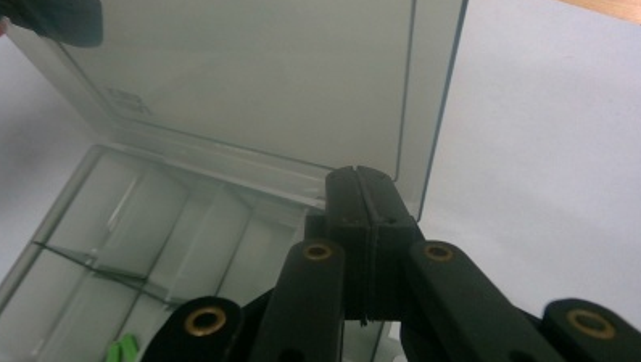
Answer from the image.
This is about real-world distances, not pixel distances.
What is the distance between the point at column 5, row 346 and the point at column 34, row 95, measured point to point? 8.3 inches
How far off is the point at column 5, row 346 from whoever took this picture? 8.5 inches
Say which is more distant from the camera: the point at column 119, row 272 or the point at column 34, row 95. the point at column 34, row 95
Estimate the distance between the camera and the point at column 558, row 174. 7.5 inches
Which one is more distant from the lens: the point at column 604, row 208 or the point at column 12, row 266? the point at column 12, row 266
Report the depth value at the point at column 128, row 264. 8.6 inches
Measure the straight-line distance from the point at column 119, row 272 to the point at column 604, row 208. 10.9 inches
